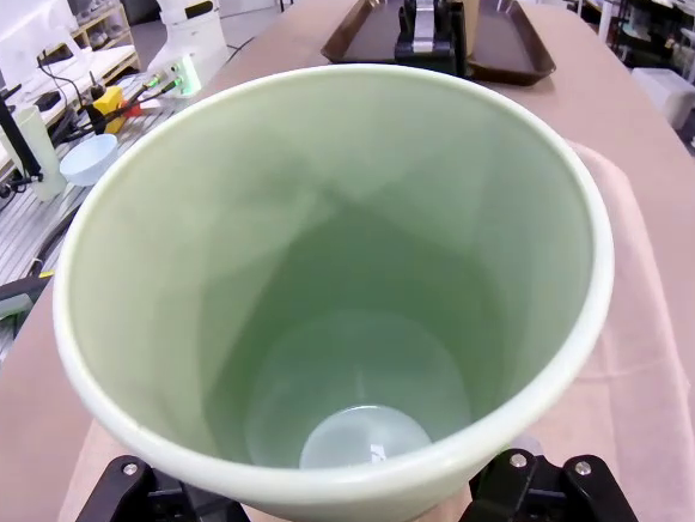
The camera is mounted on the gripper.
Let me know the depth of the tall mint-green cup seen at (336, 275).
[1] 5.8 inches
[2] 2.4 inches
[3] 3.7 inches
1
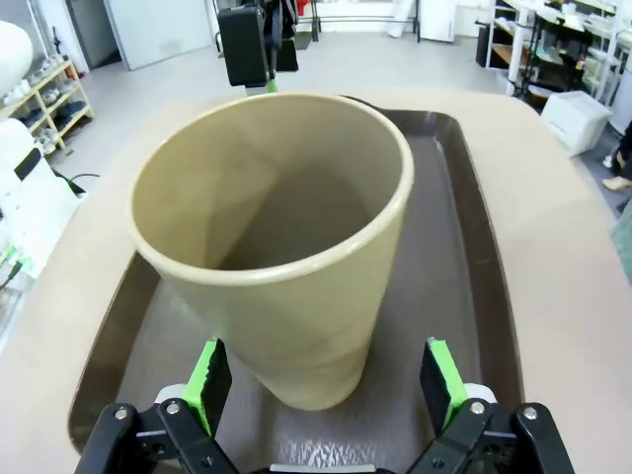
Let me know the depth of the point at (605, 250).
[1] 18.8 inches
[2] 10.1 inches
2
